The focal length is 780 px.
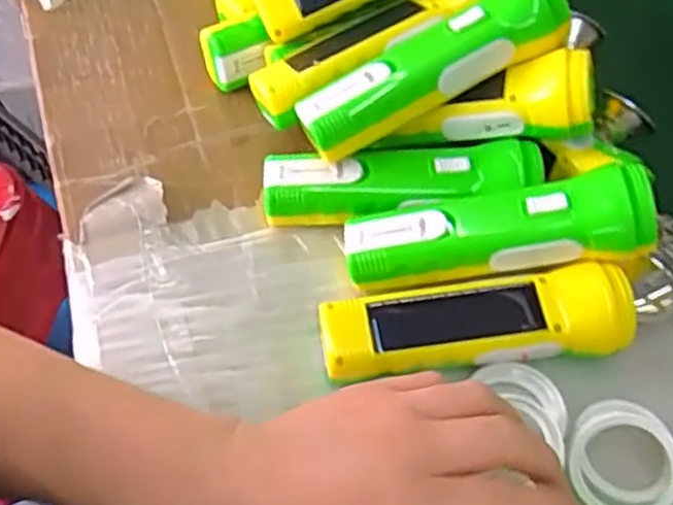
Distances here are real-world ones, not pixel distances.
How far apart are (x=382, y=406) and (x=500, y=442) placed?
0.157 ft

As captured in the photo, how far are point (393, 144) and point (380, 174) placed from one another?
0.029 metres

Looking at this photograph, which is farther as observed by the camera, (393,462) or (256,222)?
(256,222)

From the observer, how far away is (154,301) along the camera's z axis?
1.421 feet

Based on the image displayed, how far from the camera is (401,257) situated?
423 mm

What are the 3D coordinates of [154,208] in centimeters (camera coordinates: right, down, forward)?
(-11.1, -2.7, 46.7)

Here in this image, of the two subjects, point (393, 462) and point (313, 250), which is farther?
point (313, 250)

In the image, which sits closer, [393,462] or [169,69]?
[393,462]

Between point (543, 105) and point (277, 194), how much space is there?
0.157 metres

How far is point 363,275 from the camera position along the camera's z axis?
43.0 cm

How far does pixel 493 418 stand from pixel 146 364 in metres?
0.192

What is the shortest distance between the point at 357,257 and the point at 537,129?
0.407ft

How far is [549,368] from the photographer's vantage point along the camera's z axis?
0.420 m

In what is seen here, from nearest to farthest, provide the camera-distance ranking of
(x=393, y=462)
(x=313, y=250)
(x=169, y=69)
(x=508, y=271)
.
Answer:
(x=393, y=462)
(x=508, y=271)
(x=313, y=250)
(x=169, y=69)

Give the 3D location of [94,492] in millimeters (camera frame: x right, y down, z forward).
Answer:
(-99, 98, 315)

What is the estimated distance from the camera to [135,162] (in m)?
0.488

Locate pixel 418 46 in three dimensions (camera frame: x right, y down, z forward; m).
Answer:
(0.047, -0.117, 0.443)

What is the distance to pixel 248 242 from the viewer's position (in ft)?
1.524

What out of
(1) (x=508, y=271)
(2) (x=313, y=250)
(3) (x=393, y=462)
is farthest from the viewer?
(2) (x=313, y=250)

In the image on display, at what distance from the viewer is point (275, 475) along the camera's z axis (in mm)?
301

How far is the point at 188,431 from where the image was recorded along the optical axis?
32.2 centimetres

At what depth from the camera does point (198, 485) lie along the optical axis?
308 mm

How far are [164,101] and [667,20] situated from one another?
0.455 m
